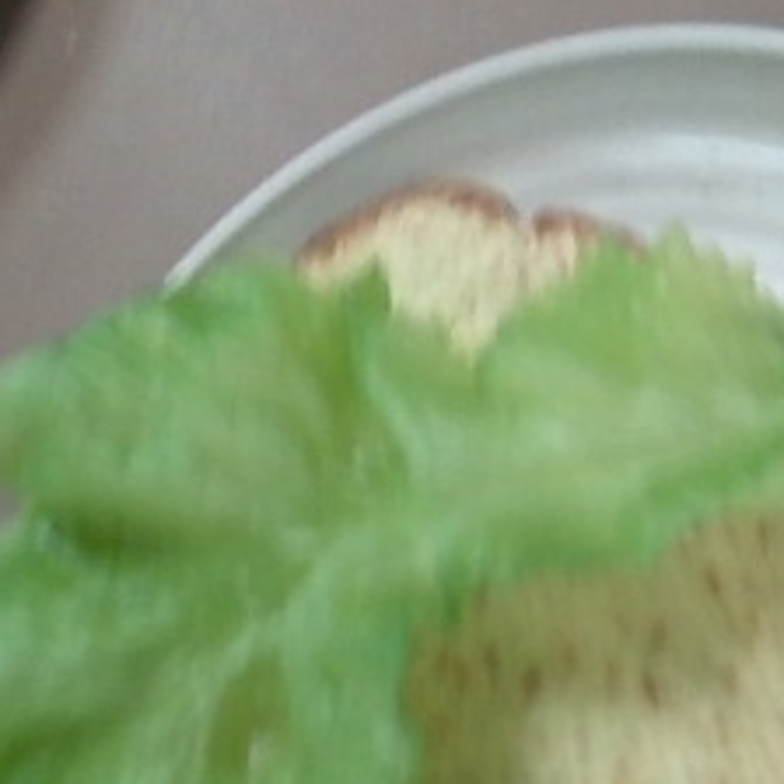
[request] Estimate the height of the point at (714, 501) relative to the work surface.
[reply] 0.9 inches
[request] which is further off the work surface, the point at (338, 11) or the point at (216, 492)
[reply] the point at (216, 492)
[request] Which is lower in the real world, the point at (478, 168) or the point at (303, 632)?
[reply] the point at (478, 168)
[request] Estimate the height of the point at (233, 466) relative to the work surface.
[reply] 1.8 inches
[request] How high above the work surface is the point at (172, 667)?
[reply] 1.7 inches
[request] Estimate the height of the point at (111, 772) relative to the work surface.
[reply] 1.7 inches
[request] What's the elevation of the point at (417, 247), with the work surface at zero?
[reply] 1.0 inches
